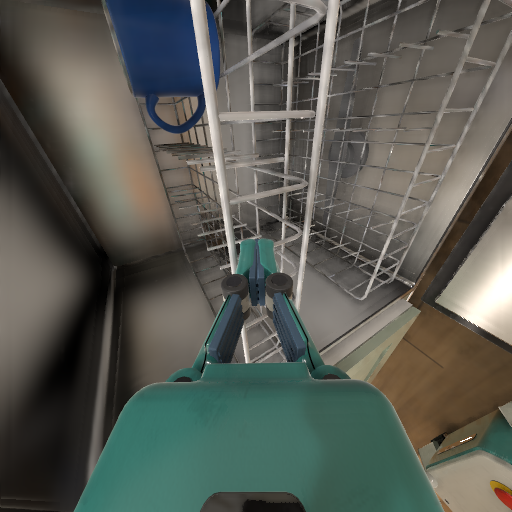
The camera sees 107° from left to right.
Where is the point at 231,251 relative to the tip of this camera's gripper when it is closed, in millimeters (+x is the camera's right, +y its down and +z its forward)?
(-20, -8, 5)

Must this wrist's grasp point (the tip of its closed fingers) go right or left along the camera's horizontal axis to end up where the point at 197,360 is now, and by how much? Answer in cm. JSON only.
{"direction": "left", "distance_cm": 2.5}

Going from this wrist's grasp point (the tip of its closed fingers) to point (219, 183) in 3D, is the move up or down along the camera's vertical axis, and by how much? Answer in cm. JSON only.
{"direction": "up", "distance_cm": 4.9}

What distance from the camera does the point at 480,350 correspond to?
496 millimetres

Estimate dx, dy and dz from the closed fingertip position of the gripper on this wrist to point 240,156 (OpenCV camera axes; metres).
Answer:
(-0.017, -0.109, 0.061)

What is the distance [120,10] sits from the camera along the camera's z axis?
0.155 metres

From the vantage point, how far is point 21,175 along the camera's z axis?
1.029ft

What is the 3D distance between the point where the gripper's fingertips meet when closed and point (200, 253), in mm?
537

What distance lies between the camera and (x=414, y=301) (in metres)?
0.602

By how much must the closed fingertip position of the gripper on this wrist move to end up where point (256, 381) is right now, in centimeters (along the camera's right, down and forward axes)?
(-0.1, 3.0, -8.4)

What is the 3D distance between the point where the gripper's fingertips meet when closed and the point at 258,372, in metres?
0.086

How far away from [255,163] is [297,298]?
0.153 meters

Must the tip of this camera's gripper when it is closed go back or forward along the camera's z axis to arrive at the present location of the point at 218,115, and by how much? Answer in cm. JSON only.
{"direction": "back", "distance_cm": 4.1}

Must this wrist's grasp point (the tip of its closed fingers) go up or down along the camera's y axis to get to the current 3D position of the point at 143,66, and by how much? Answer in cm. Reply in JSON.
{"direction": "up", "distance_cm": 18.5}

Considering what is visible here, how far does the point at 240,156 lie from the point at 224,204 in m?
0.105

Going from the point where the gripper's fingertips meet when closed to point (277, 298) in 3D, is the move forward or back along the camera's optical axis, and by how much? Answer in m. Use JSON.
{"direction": "back", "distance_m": 0.045}

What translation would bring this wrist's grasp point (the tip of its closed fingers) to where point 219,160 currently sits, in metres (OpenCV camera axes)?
(-0.022, -0.059, -0.030)

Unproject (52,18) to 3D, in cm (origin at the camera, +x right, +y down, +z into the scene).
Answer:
(-36.0, -42.0, 33.2)

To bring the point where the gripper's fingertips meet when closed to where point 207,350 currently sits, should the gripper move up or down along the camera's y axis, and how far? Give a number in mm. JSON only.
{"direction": "down", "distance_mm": 33}
